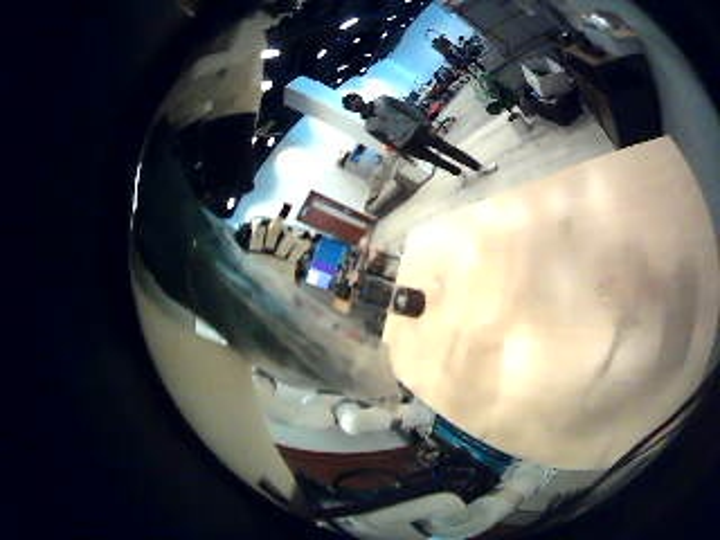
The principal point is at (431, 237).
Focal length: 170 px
Input: What's the straight distance from the point at 493,201 over to the point at 491,118 in metres? Tell me briefly.
Output: Roughly 2.45 metres in a straight line.
Input: Estimate depth: the point at 352,167. Answer in metres. Answer in a sentence.
Output: Its depth is about 4.01 metres.
Input: How far off is the point at 520,307 from the point at 412,201 in metres? Tell me briefly.
Output: 3.04 metres or so.
Input: how much deeper in the frame is the point at 309,223 than the point at 493,201
Answer in metres. Tell me briefly.
Output: Just about 2.81 metres.
Input: Where along the depth axis is the point at 331,145, counting from the camera in metres? Tell me briefly.
Output: Maybe 3.58 metres.
Input: What distance is the point at 412,201 from the camera at in metres? Answer in a sentence.
Output: The depth is 3.21 metres.
